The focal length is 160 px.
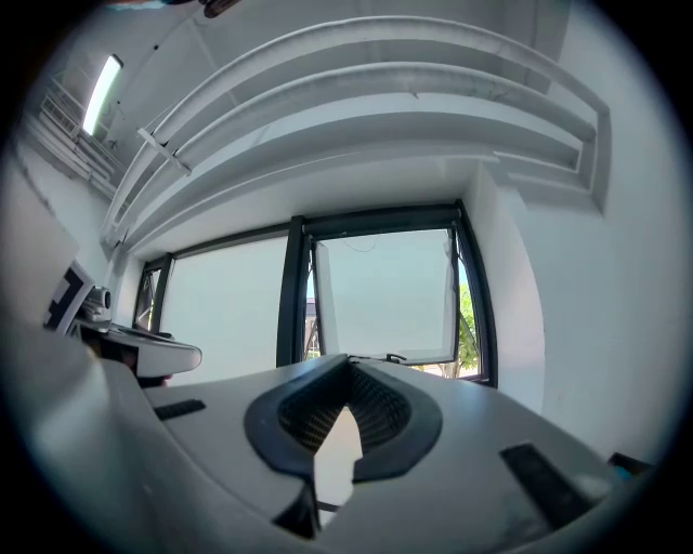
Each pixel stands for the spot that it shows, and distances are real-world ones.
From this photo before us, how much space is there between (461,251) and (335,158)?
749 mm

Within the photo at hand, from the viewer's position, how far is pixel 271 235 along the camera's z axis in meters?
0.987

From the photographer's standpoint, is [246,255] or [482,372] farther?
[246,255]

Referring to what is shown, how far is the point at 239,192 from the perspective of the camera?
711mm

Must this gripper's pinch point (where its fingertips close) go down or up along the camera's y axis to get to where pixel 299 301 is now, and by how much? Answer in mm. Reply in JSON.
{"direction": "down", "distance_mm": 80}

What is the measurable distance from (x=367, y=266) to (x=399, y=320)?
1.178ft

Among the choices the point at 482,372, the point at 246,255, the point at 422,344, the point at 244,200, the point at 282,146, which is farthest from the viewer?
the point at 246,255

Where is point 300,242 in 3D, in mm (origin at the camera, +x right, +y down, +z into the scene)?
(-248, -167, 848)

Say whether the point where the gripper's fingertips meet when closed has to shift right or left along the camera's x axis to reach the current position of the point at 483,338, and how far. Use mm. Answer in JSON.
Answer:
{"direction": "right", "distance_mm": 587}

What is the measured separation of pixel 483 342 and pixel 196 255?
209.5 centimetres

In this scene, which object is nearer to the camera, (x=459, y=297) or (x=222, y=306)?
(x=459, y=297)

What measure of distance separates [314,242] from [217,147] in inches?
32.80

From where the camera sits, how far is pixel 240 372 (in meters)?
0.992

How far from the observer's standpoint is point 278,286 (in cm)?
97.1

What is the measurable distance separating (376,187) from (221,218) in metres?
0.942

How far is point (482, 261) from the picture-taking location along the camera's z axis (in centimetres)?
62.3

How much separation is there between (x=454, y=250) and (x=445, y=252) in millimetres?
52

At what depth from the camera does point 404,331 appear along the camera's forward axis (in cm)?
88.6

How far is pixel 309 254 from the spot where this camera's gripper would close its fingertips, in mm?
796

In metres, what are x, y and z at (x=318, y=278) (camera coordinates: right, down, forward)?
(-0.167, 0.027, 0.966)

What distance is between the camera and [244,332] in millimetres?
1002

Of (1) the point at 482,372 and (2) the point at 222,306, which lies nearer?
(1) the point at 482,372

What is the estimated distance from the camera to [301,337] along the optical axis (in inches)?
28.32

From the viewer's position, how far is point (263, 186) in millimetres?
685

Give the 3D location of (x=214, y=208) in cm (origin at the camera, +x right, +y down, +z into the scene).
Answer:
(-76.9, -38.4, 76.4)

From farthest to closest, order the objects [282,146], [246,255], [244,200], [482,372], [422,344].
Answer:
[246,255] > [422,344] > [244,200] > [282,146] > [482,372]

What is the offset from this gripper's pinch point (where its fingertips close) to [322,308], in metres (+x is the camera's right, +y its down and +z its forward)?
(-0.142, 0.158, 0.862)
